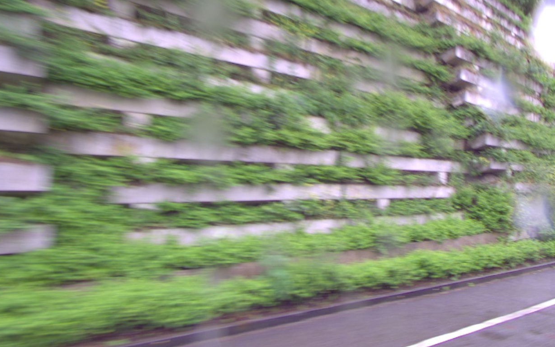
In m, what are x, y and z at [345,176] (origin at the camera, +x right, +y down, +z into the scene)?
(1.26, 0.05, 8.22)

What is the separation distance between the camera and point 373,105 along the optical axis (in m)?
9.31

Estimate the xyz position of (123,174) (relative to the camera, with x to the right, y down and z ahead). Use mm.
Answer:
(-1934, 18, 5872)

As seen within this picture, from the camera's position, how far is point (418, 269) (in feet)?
22.1

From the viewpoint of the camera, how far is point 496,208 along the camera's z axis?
1023 centimetres

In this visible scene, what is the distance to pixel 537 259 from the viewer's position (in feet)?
30.3

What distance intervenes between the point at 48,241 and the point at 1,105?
137 cm

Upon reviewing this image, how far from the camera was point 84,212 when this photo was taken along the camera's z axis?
4.98 meters

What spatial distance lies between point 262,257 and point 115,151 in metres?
2.33

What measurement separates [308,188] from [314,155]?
0.63 m

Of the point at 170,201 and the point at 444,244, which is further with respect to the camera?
the point at 444,244

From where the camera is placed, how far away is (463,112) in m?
11.4

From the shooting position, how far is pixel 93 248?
504cm

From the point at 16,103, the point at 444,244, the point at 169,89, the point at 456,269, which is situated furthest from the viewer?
the point at 444,244

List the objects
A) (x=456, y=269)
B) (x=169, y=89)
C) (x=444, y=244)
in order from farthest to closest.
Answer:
(x=444, y=244) → (x=456, y=269) → (x=169, y=89)

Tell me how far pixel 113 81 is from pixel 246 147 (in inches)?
82.6

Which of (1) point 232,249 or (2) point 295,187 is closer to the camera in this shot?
(1) point 232,249

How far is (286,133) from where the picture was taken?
291 inches

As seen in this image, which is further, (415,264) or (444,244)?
(444,244)

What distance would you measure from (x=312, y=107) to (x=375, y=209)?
87.6 inches

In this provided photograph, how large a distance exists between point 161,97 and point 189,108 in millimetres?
583

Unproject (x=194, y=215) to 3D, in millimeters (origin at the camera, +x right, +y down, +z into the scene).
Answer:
(-1121, 552, 6227)

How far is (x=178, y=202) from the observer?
6148 mm
